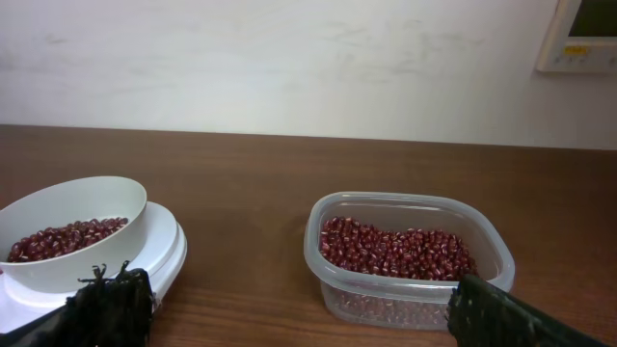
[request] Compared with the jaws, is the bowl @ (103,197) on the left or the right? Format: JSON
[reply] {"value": "left"}
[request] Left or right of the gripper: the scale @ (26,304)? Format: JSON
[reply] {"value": "left"}
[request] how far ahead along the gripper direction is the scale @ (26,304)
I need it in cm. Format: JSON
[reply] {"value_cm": 10.6}
